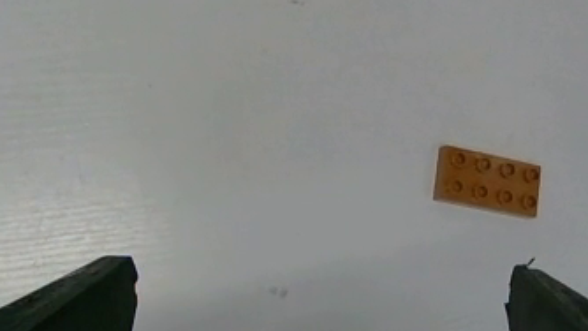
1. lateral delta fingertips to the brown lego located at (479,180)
right 8.2 cm
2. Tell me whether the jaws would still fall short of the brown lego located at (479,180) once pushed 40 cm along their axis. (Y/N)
N
